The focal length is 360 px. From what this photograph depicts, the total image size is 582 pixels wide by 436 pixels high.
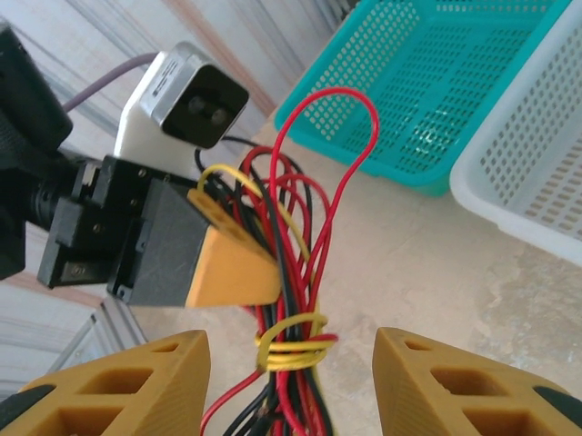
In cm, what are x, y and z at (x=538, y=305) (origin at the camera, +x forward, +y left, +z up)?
(33.6, -23.6, -8.5)

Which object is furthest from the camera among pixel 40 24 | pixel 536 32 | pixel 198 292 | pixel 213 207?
pixel 40 24

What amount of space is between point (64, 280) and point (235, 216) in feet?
0.27

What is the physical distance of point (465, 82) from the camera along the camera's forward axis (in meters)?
0.49

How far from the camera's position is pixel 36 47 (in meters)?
0.49

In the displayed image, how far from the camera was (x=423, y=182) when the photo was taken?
0.34 metres

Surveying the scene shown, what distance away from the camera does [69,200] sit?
16.1cm

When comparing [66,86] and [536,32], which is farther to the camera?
[66,86]

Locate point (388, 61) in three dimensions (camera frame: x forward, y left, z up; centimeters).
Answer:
(56.7, -15.9, 24.6)

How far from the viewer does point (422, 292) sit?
39.8cm

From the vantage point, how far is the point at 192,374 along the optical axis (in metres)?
0.08

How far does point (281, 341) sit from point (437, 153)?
38.9 cm

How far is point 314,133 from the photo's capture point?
1.753 feet

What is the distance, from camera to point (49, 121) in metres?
0.20

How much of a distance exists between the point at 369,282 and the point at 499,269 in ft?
0.46

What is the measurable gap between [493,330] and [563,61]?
0.890 feet

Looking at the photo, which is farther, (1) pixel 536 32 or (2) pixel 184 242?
(1) pixel 536 32

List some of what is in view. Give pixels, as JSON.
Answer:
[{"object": "yellow wire", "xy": [299, 346]}]
